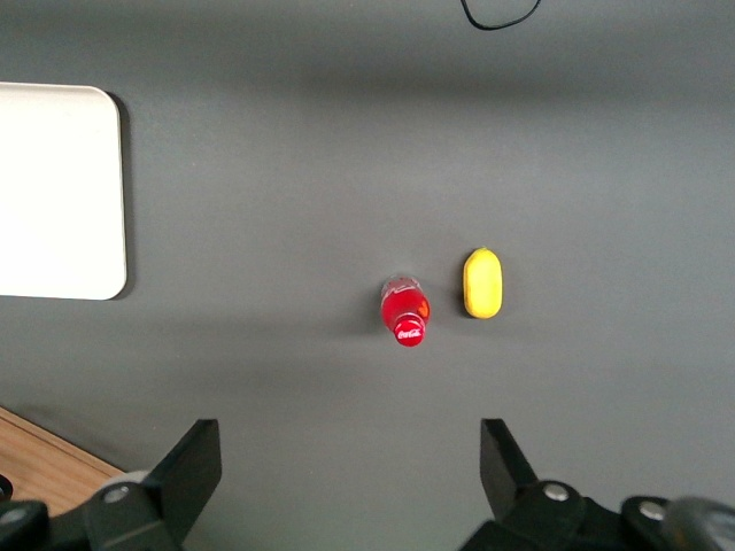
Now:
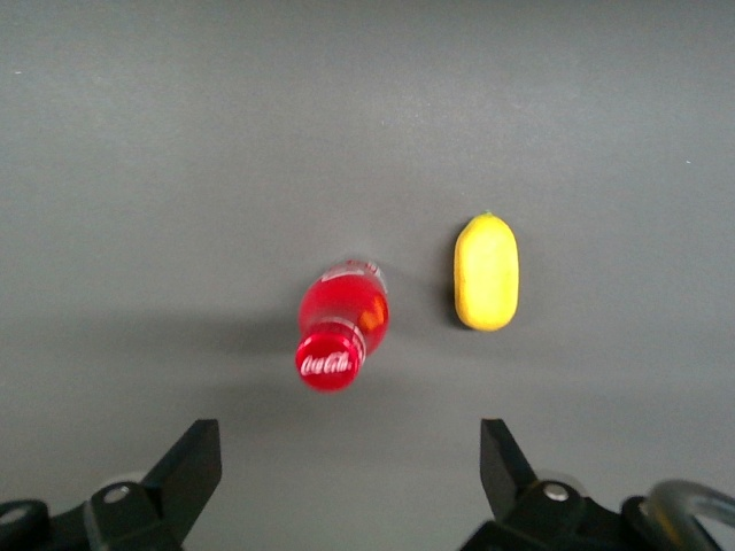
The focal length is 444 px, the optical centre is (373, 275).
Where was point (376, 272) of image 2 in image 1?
[417, 284]
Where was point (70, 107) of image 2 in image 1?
[224, 184]
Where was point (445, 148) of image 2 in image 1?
[456, 206]
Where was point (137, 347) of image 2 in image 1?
[262, 332]
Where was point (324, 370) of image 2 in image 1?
[409, 336]
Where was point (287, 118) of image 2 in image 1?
[359, 189]
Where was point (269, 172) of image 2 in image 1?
[347, 222]
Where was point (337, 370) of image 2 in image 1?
[414, 336]
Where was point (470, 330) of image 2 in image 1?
[473, 318]
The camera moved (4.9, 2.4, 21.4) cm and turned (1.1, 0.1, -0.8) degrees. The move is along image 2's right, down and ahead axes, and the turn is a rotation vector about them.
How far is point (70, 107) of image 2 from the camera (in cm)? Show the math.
Same point in image 1: (224, 184)
Lens distortion: small
With the camera's turn undone = (224, 184) rotated by (-1.1, -0.1, 0.8) degrees = (225, 191)
Parallax in x = 225 - 70 = 155 px
Pixels from centre = 225 - 373 = -148 px
Depth = (focal length * move right - pixels from centre * move ahead) / parallax = (444 * 4.9 - (-148) * 21.4) / 155 = (2175.6 - (-3167.2)) / 155 = 5342.8 / 155 = 34.5 cm
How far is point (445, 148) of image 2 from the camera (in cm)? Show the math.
Same point in image 1: (456, 206)
Lens distortion: small
With the camera's turn undone = (456, 206) rotated by (-1.1, -0.1, 0.8) degrees = (456, 216)
Parallax in y = 216 - 148 = 68 px
Pixels from centre = 216 - 275 = -59 px
Depth = (focal length * move down - pixels from centre * move ahead) / parallax = (444 * 2.4 - (-59) * 21.4) / 68 = (1065.6 - (-1262.6)) / 68 = 2328.2 / 68 = 34.2 cm
